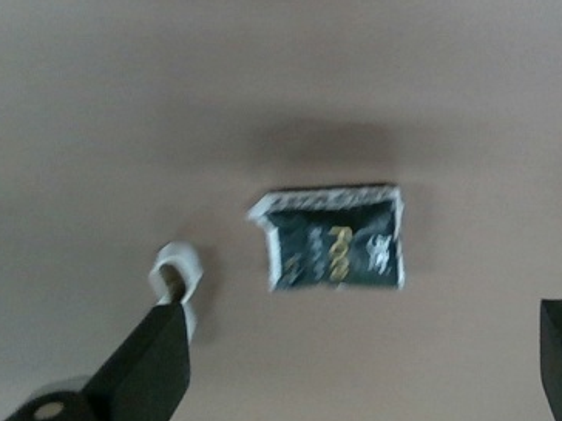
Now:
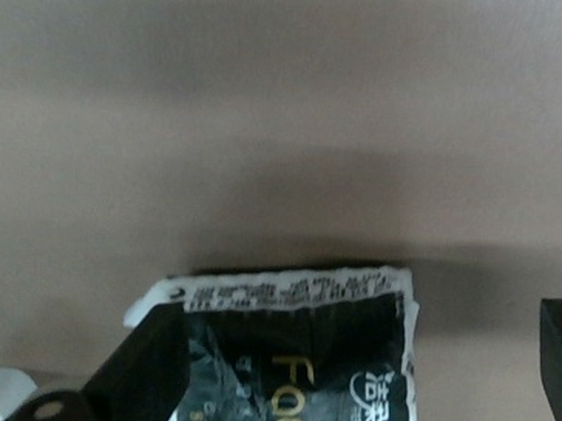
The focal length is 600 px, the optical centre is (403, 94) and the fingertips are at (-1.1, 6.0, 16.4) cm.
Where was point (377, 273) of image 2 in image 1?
[382, 189]
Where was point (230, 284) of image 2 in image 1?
[305, 195]
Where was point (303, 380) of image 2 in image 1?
[346, 238]
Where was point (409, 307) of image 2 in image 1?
[398, 206]
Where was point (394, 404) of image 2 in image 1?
[391, 252]
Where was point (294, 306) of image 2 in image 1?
[338, 206]
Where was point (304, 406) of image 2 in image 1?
[348, 251]
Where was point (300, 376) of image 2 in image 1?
[345, 236]
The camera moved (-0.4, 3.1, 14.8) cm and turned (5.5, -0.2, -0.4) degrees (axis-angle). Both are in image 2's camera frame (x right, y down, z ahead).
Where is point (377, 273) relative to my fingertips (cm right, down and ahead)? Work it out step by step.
In image 1: (382, 189)
Lens distortion: small
Without the rotation = (382, 189) rotated by (-5.5, 0.2, 0.4) degrees = (383, 249)
Shift in y = 249 - 273 = -24 px
Pixels from centre = 249 - 94 = 155 px
Depth = (focal length × move down - pixels from centre × move ahead) / shift = (600 × 3.1 - 155 × 14.8) / (-24) = (1860 - 2294) / (-24) = -434 / (-24) = 18.1 cm
Right of the camera = (x - centre x) × depth / focal length = (377 - 403) × 18.1 / 600 = -0.8 cm
Down from the camera = (y - centre y) × depth / focal length = (273 - 94) × 18.1 / 600 = 5.4 cm
Offset = (right, down, depth) - fingertips = (-0.8, 5.4, 18.1) - (-1.1, 6.0, 16.4) = (0.3, -0.6, 1.7) cm
If I closed now, would that point be between the fingertips? no
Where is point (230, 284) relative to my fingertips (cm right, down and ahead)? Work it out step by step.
In image 1: (305, 195)
Lens distortion: small
Without the rotation = (305, 195) rotated by (-5.5, 0.2, 0.4) degrees = (304, 255)
Shift in x = 304 - 230 = 74 px
Pixels from centre = 304 - 403 = -99 px
Depth = (focal length × move right - pixels from centre × move ahead) / shift = (600 × (-0.4) - (-99) × 14.8) / 74 = (-240 - (-1465.2)) / 74 = 1225.2 / 74 = 16.6 cm
Right of the camera = (x - centre x) × depth / focal length = (230 - 403) × 16.6 / 600 = -4.8 cm
Down from the camera = (y - centre y) × depth / focal length = (284 - 94) × 16.6 / 600 = 5.3 cm
Offset = (right, down, depth) - fingertips = (-4.8, 5.3, 16.6) - (-1.1, 6.0, 16.4) = (-3.7, -0.7, 0.2) cm
If I closed now, would that point be between the fingertips? maybe
